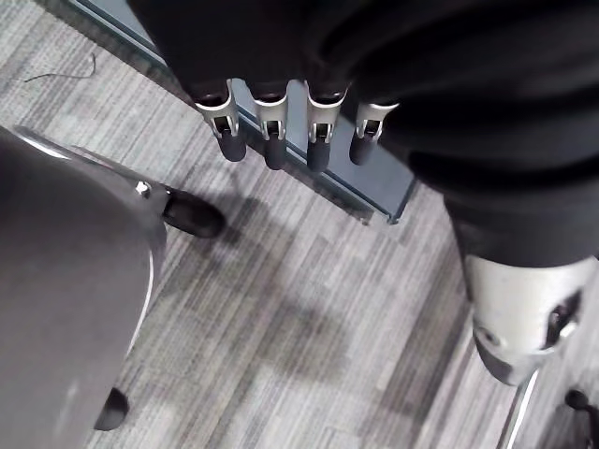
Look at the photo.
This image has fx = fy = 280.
> Estimate how far from the lens point (x=426, y=202) is. In centimeters, please.
About 76.1 cm
> Is the camera more than 100 cm away from point (x=442, y=222)? Yes or no?
No
> Distance of point (x=325, y=111) from the lens in centimeters?
About 12.8 cm
